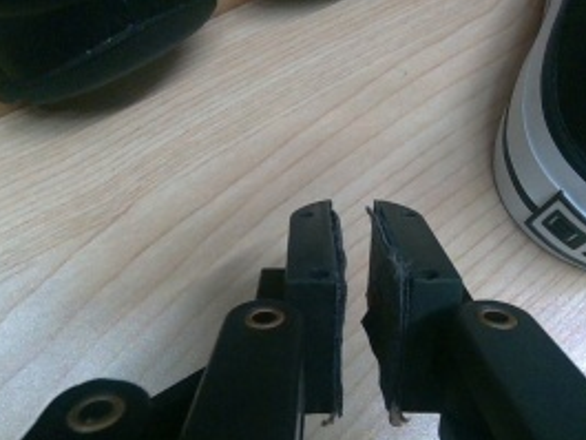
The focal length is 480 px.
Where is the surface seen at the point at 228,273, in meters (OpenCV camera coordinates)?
(-0.018, 0.015, 0.134)

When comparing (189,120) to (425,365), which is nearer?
(425,365)

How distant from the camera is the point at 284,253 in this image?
13.7 centimetres

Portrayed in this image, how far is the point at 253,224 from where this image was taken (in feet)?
0.46

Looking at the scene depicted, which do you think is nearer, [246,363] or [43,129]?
[246,363]

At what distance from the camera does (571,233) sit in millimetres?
127

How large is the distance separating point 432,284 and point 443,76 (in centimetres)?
11.7

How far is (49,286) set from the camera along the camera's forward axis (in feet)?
0.43

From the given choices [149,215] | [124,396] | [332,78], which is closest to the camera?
[124,396]

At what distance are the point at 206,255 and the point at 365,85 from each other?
0.08 m

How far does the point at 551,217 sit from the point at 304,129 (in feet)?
0.26

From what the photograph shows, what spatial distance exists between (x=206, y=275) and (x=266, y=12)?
10.4cm

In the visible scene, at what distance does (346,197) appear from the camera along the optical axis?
14.5 cm

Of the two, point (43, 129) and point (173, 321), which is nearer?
point (173, 321)

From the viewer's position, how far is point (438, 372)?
0.253 ft

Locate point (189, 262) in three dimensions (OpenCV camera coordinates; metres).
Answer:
(-0.029, 0.012, 0.135)

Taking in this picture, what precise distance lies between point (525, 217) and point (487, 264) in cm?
1.8

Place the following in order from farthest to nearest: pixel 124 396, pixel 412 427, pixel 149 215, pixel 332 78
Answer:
pixel 332 78, pixel 149 215, pixel 412 427, pixel 124 396

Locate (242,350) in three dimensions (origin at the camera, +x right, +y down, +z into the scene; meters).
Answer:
(-0.007, 0.018, 0.065)

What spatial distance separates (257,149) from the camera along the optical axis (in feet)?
0.50

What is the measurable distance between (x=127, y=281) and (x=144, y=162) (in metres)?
0.04

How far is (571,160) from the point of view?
0.12 meters

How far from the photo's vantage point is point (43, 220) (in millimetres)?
139
